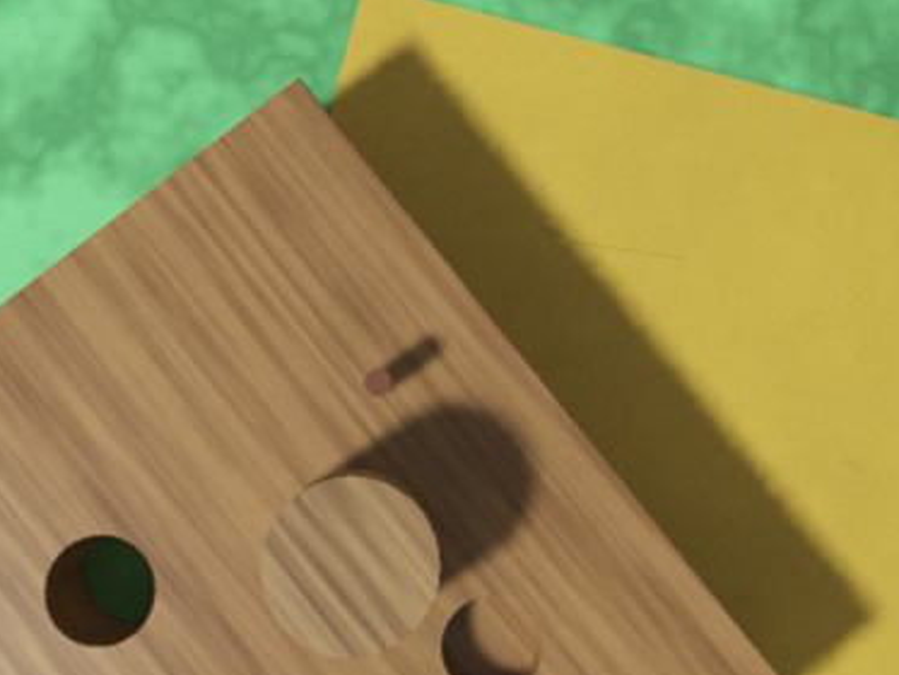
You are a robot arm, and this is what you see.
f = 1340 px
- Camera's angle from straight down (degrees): 4
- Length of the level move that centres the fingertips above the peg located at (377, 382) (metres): 0.041
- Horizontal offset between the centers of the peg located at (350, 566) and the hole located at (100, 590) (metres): 0.063
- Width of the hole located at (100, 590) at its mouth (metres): 0.027
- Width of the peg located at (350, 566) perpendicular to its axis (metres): 0.039
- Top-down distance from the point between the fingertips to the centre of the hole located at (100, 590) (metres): 0.065
